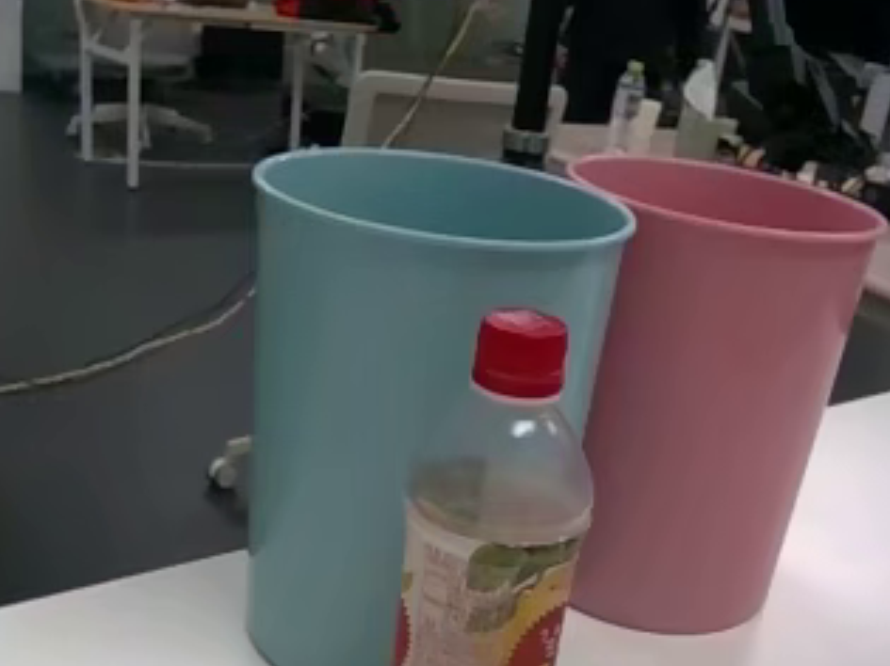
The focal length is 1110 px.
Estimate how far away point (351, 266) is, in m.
0.42
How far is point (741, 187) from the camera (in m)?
0.64
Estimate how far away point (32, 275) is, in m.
3.60
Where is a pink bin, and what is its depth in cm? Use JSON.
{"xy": [716, 382], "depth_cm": 52.8}
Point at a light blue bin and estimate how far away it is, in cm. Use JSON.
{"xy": [408, 399], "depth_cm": 43.3}
